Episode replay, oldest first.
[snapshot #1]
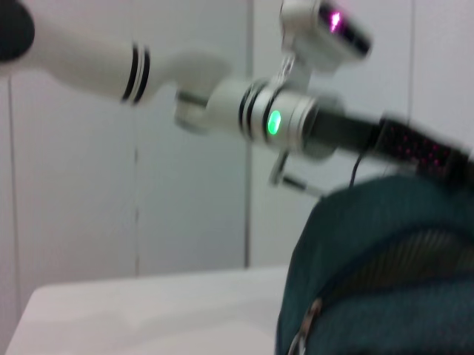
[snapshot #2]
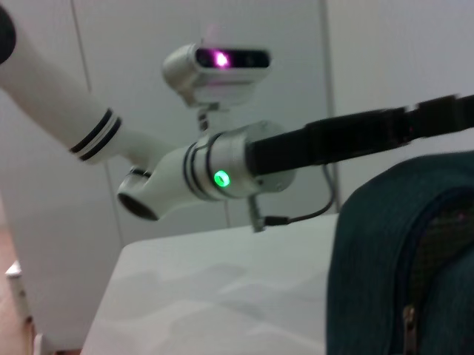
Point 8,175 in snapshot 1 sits one hundred thirty-four centimetres from the camera.
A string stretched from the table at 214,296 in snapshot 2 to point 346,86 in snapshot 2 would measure eighty-three centimetres.
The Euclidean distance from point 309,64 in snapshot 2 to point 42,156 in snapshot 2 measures eighty-three centimetres.
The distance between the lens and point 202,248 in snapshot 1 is one hundred fifty-one centimetres.
